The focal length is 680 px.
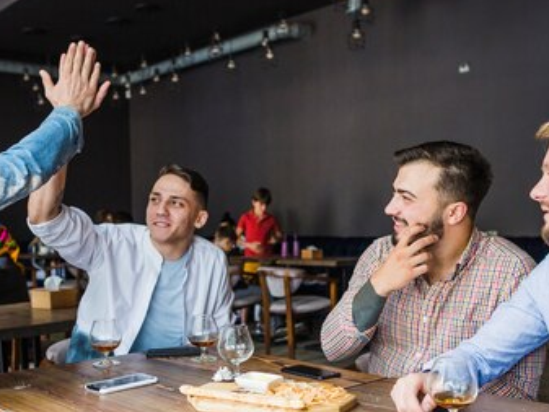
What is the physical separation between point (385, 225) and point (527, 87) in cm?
211

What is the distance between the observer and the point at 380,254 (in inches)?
85.6

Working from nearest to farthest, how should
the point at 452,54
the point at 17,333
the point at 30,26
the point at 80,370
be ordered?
1. the point at 80,370
2. the point at 17,333
3. the point at 452,54
4. the point at 30,26

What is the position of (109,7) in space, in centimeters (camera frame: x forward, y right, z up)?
(799, -191, 229)

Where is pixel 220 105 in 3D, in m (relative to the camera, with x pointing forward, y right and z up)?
(9.99, -0.79, 1.46)

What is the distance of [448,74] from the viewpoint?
7.29m

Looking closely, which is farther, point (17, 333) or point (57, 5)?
point (57, 5)

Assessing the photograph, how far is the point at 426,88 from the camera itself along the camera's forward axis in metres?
7.48

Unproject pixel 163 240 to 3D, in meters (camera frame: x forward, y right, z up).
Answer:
(2.56, -0.42, -0.13)

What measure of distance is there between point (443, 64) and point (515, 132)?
1.14 metres

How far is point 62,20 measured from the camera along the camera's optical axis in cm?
848

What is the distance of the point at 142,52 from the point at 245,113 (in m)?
1.92

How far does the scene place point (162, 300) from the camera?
2.58m

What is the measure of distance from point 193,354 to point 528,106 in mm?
5460

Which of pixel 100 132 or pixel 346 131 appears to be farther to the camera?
pixel 100 132

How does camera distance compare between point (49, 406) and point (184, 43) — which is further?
point (184, 43)

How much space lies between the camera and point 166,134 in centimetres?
1102

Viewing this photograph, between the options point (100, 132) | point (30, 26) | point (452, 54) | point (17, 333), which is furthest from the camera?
point (100, 132)

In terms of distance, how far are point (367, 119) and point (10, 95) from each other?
18.4 ft

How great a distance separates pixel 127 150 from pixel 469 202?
394 inches

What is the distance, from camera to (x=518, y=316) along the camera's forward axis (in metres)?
1.69

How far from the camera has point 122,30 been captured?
894 cm

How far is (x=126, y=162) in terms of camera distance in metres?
11.5
